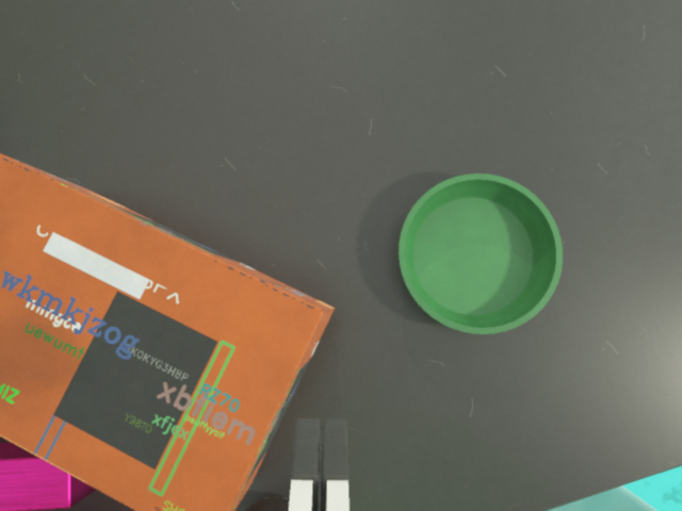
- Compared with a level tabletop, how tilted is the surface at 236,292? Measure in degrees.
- 0°
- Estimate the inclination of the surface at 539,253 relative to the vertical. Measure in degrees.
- 29°
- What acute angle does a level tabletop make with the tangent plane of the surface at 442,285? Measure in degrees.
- 0°
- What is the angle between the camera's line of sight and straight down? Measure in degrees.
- 7°
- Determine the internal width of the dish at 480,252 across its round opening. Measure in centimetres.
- 9.0 cm
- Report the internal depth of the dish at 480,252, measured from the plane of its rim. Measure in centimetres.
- 1.8 cm
